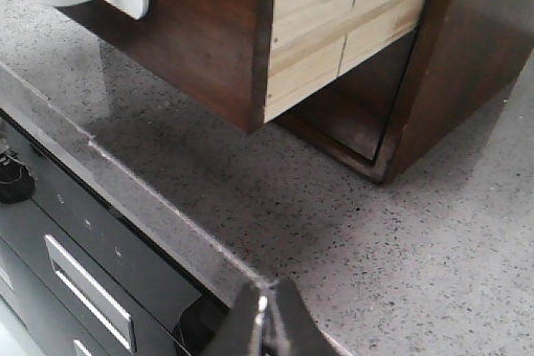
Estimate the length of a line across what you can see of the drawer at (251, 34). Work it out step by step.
Real size ≈ 15.7 cm
Opposite edges: (98, 34), (402, 34)
Apparent size = 402 − 98 = 304 px
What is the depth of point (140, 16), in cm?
21.5
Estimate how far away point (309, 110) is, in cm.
37.2
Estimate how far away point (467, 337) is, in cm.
27.9
